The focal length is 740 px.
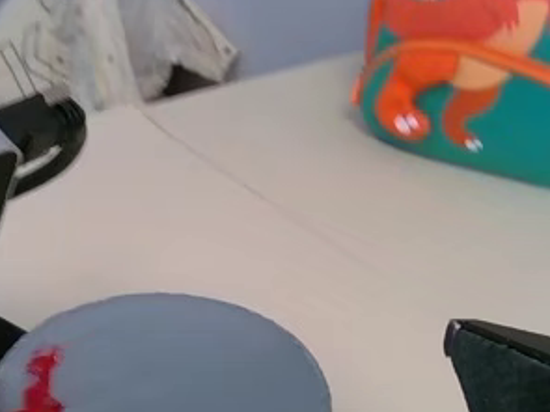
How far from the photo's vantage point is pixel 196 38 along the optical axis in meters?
1.202

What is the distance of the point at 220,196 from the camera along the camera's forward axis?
1.764 ft

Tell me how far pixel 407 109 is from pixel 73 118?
42.7 cm

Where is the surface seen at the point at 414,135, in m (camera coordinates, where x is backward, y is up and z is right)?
(-0.580, 0.051, 0.101)

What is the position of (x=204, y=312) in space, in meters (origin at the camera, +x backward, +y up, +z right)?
(-0.130, -0.019, -0.012)

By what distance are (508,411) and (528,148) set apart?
47.3 centimetres

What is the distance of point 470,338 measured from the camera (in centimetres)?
10.1

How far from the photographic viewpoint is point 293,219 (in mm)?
510

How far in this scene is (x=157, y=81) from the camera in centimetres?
118.0

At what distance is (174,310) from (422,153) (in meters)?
0.481

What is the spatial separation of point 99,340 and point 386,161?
0.482 m

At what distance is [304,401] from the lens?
0.117 meters

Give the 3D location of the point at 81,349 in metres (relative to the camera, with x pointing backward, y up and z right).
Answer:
(-0.120, -0.024, -0.033)

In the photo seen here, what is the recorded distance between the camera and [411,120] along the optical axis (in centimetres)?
57.9

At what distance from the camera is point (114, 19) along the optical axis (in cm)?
129.3

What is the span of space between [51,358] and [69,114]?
7.9 centimetres

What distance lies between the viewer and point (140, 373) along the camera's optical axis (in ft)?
0.385
